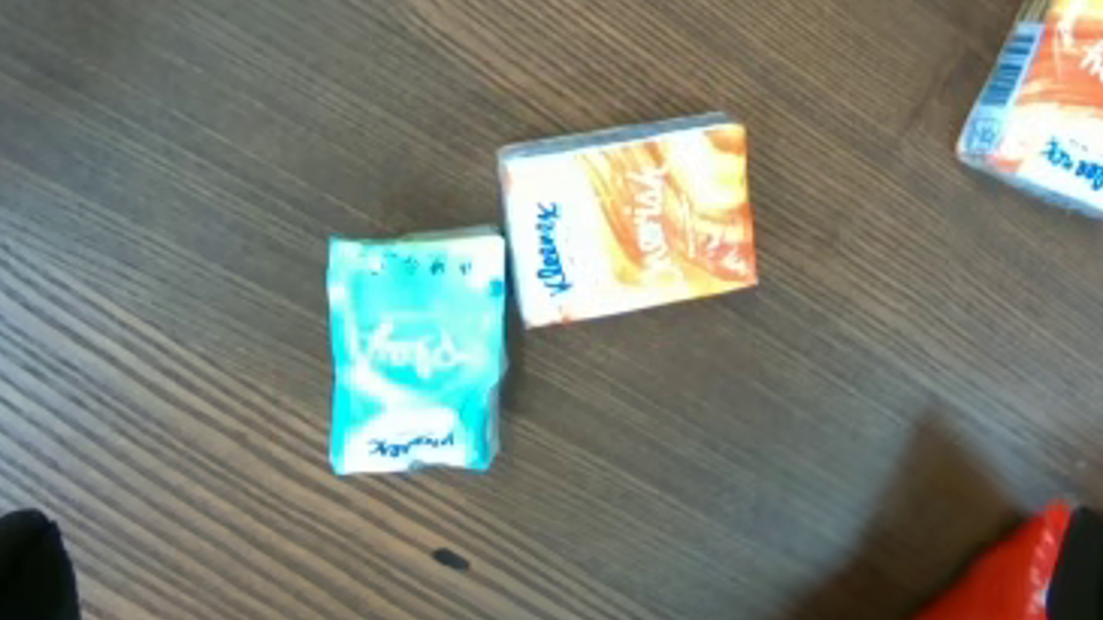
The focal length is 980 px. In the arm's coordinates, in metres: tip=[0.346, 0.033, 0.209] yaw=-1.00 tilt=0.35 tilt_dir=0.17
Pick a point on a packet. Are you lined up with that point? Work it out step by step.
Packet: pixel (418, 294)
Going straight down, the gripper lands at: (468, 245)
Gap right in the picture ≈ -0.014 m
Gap up in the picture ≈ -0.014 m
Picture right, in the arm's axes = (cos(yaw), sin(yaw)) = (cos(-1.00), sin(-1.00)) = (0.540, -0.841)
Picture up, in the arm's axes = (-sin(yaw), cos(yaw)) = (0.841, 0.540)
Move = gap right · picture right + gap up · picture up = -0.014 · (0.540, -0.841) + (-0.014) · (0.841, 0.540) = (-0.019, 0.004) m
New position = tip + move = (0.346, 0.033) + (-0.019, 0.004) = (0.327, 0.037) m
Distance to move = √((-0.019)² + 0.004²) = 0.019 m
Lined up (within 0.02 m)? 0.019 < 0.02, so yes
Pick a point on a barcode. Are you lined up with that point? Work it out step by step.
Barcode: pixel (1016, 58)
Going straight down, the gripper lands at: (468, 245)
Gap right in the picture ≈ 0.175 m
Gap up in the picture ≈ 0.055 m
Picture right, in the arm's axes = (cos(yaw), sin(yaw)) = (cos(-1.00), sin(-1.00)) = (0.540, -0.841)
Picture up, in the arm's axes = (-sin(yaw), cos(yaw)) = (0.841, 0.540)
Move = gap right · picture right + gap up · picture up = 0.175 · (0.540, -0.841) + 0.055 · (0.841, 0.540) = (0.141, -0.117) m
New position = tip + move = (0.346, 0.033) + (0.141, -0.117) = (0.487, -0.084) m
Distance to move = √(0.141² + (-0.117)²) = 0.183 m
Lined up (within 0.02 m)? 0.183 ≥ 0.02, so no
